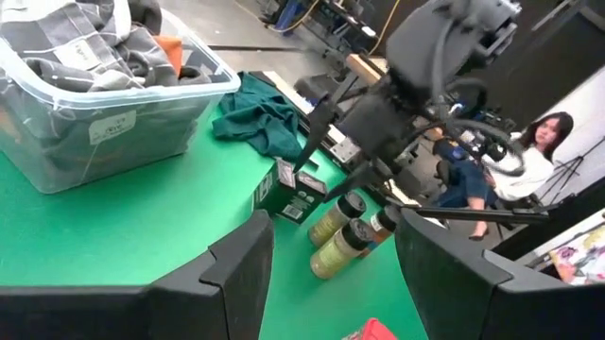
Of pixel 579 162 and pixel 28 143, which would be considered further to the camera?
pixel 579 162

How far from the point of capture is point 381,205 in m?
0.766

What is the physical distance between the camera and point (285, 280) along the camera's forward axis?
0.437 m

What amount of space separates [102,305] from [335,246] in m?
0.427

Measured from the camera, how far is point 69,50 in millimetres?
301

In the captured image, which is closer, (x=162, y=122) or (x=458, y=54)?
(x=458, y=54)

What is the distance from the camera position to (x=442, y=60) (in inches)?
9.41

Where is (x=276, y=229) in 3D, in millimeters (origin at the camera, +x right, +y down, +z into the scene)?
(-47, 91, 500)

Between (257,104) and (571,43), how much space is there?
456.6 cm

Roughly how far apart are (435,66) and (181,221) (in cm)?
35.0

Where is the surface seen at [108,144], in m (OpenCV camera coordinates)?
(-0.222, -0.032, 0.341)

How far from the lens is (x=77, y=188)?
35.8 centimetres

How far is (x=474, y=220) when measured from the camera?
26.53 inches

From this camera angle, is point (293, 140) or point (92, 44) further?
point (293, 140)

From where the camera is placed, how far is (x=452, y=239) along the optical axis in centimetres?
7.9

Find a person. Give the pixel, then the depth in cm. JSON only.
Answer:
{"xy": [539, 150], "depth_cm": 224.1}

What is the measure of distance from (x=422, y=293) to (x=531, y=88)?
15.785 ft

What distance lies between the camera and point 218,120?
583 millimetres
